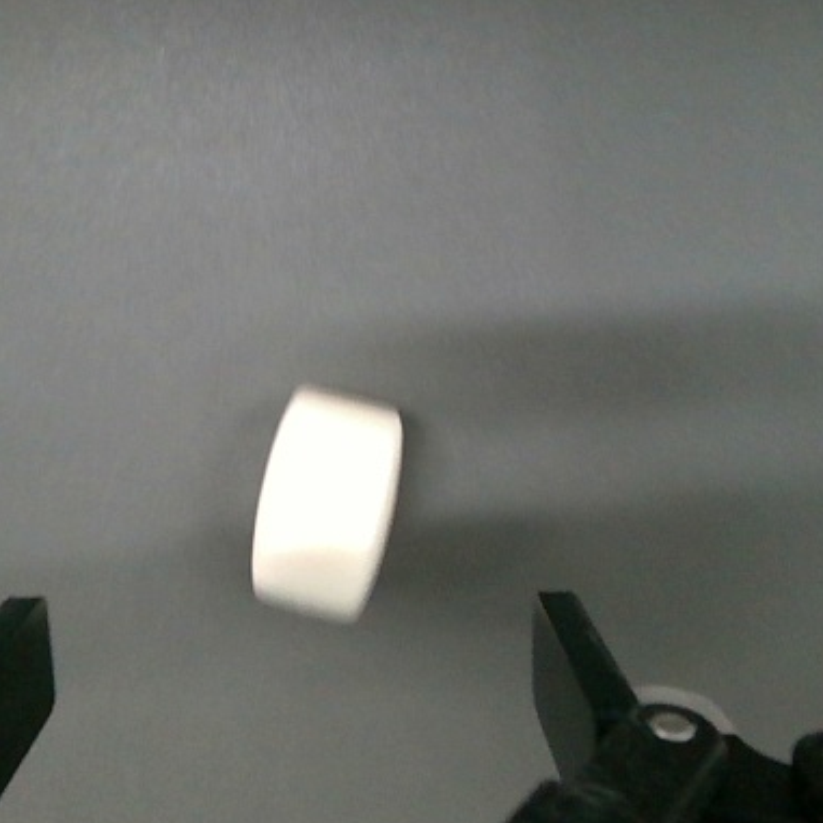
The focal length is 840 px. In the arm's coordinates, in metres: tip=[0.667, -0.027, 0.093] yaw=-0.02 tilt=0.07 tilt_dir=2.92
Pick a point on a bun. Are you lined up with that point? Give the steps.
Bun: at (329, 504)
Spot straight below the gripper: (324, 553)
Gap right in the picture ≈ 0.001 m
Gap up in the picture ≈ 0.013 m
Picture right, in the arm's axes = (cos(yaw), sin(yaw)) = (cos(-0.02), sin(-0.02)) = (1.000, -0.020)
Picture up, in the arm's axes = (-sin(yaw), cos(yaw)) = (0.020, 1.000)
Move = gap right · picture right + gap up · picture up = 0.001 · (1.000, -0.020) + 0.013 · (0.020, 1.000) = (0.001, 0.013) m
Target = tip + move = (0.667, -0.027) + (0.001, 0.013) = (0.668, -0.014) m
Distance to move = √(0.001² + 0.013²) = 0.013 m
Lined up (within 0.02 m)? 0.013 < 0.02, so yes
